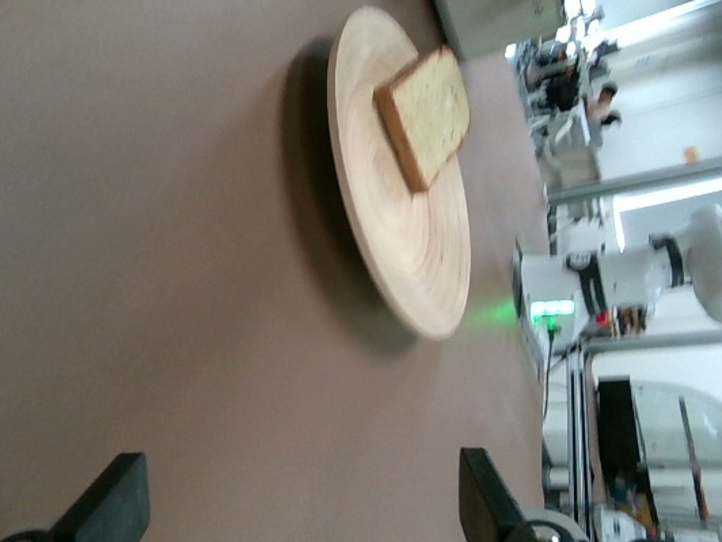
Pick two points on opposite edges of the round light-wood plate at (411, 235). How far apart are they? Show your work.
True size ≈ 28.4 cm
Edges: (352, 13), (445, 337)
Size in pixels = √((445 - 352)² + (337 - 13)²) = 337 px
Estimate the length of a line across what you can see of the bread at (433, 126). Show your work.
True size ≈ 10.4 cm
Edges: (409, 65), (447, 161)
Size in pixels = √((447 - 409)² + (161 - 65)²) = 103 px
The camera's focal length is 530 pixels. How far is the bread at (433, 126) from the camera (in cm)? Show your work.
Depth = focal length · true size / size in pixels = 530 · 10.4 / 103 = 53.5 cm
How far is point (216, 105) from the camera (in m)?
0.313
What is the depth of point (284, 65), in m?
0.388
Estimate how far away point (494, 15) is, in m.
0.775
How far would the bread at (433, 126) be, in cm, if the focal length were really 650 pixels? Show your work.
Depth = focal length · true size / size in pixels = 650 · 10.4 / 103 = 65.6 cm
